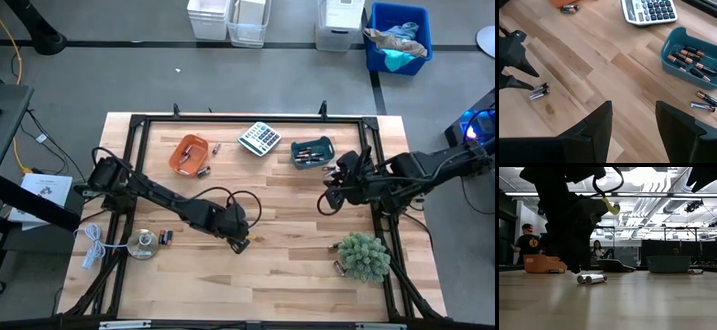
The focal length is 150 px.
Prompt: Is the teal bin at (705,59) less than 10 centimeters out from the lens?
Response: no

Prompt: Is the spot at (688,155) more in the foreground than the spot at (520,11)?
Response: yes

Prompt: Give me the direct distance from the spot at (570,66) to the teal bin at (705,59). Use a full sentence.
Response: Measured in 3D, the distance from the spot at (570,66) to the teal bin at (705,59) is 34.9 centimeters.

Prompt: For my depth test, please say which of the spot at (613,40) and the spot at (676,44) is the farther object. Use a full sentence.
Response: For the spot at (613,40) versus the spot at (676,44), the deeper object is the spot at (613,40).

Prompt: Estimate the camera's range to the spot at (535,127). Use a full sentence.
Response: From the viewpoint of this photo, the spot at (535,127) is 38.4 centimeters away.

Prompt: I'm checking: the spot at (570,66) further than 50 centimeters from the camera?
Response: no

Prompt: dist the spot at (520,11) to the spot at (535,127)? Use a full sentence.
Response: The spot at (535,127) lies at a distance from the spot at (520,11) of about 41.9 centimeters.

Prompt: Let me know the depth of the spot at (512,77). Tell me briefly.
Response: The spot at (512,77) is at a depth of 34.3 centimeters.

